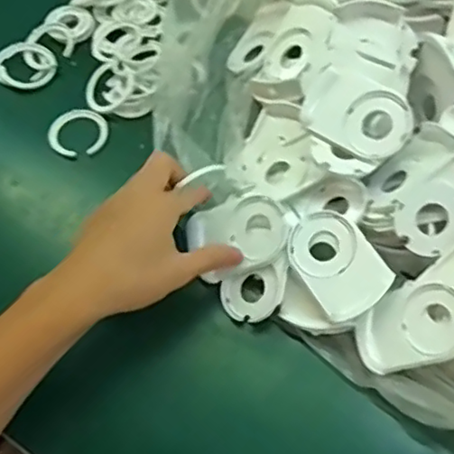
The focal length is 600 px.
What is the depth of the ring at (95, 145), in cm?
55.3
